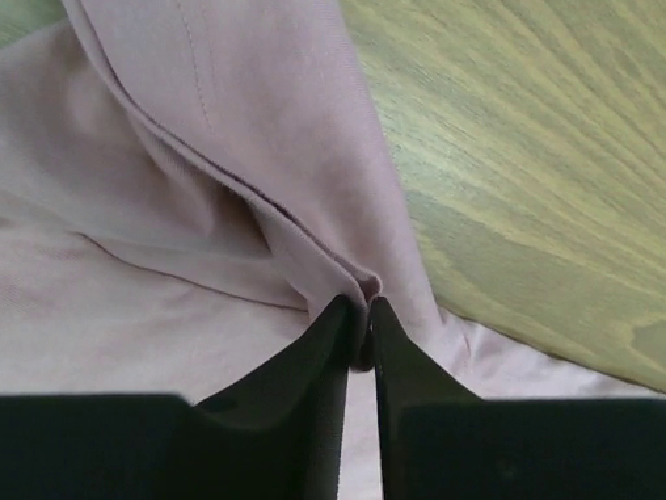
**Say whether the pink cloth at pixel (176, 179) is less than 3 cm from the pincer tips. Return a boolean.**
false

